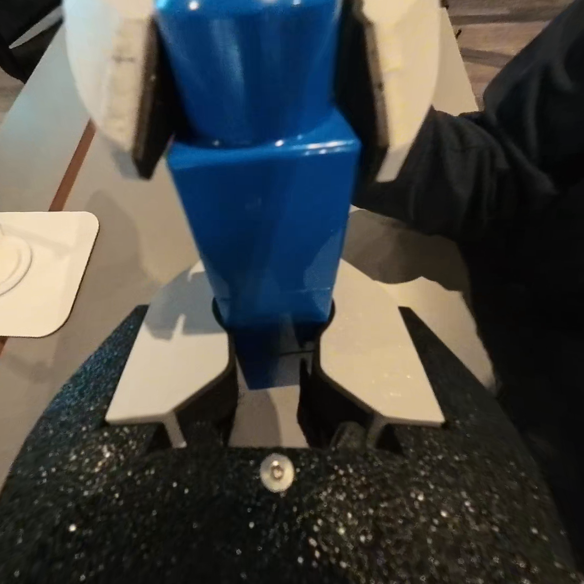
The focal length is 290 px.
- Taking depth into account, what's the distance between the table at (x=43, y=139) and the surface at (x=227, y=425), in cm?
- 52 centimeters
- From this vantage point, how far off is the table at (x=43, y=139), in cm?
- 42 centimeters
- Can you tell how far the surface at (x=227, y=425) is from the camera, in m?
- 0.28 meters
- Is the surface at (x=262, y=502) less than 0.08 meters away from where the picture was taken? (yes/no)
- yes
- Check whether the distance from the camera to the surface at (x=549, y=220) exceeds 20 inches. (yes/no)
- no
